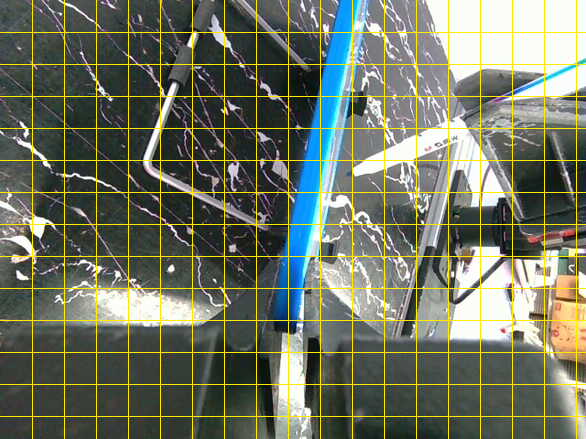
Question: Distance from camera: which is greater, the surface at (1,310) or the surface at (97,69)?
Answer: The surface at (97,69).

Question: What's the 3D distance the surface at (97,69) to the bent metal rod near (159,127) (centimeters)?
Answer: Around 4.4 cm.

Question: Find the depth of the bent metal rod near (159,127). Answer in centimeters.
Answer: Around 21.8 cm.

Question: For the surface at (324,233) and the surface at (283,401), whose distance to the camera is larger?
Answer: The surface at (324,233).

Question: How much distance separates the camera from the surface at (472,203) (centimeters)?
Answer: Around 64.3 cm.

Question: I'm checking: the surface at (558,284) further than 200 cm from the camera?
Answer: Yes.

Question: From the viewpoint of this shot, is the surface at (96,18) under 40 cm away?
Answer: Yes.

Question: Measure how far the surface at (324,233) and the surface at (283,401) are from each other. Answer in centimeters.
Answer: Around 14.7 cm.

